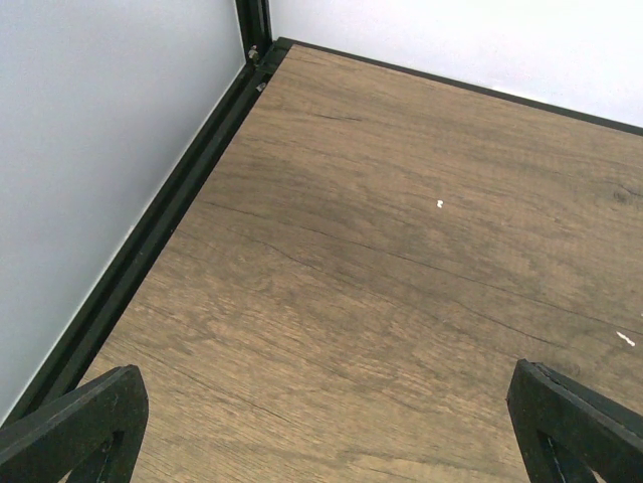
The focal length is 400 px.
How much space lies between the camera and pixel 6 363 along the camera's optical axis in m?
0.298

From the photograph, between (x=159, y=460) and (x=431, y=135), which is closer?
(x=159, y=460)

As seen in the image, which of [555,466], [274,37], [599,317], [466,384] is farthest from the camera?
[274,37]

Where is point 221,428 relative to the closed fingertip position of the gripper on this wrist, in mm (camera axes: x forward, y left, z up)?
(177, 73, -93)

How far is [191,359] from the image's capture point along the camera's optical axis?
29.4 cm

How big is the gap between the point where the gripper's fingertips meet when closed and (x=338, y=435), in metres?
0.202

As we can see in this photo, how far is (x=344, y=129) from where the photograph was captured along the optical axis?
1.337 ft

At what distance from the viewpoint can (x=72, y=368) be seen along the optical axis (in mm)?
322

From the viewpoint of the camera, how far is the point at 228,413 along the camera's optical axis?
0.908 ft

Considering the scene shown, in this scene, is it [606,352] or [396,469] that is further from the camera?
[606,352]

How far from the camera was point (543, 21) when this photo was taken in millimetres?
387

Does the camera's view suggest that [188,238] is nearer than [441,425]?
No

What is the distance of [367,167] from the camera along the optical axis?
38.4cm

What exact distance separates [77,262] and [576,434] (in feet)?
1.227

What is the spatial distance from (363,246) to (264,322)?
0.106 meters

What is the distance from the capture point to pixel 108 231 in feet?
1.190

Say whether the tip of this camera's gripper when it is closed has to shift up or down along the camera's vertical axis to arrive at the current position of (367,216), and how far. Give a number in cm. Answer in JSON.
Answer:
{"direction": "up", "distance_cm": 6.0}

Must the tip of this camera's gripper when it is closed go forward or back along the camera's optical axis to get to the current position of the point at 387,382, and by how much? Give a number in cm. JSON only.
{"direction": "forward", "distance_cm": 19.4}

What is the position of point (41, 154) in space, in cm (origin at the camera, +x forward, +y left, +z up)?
(27.9, 20.4, 6.5)

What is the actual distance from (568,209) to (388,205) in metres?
0.170

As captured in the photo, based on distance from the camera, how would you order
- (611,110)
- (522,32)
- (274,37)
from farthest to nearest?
(274,37), (611,110), (522,32)

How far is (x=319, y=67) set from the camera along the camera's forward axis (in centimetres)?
45.1

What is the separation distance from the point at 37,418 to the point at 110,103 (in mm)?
325

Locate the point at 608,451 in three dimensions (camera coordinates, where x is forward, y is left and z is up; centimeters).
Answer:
(6.3, -4.6, -3.3)

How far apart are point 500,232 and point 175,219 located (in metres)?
0.304

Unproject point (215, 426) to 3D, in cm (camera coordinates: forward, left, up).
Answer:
(27.3, 7.7, -12.6)

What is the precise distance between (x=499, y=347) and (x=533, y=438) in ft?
0.787
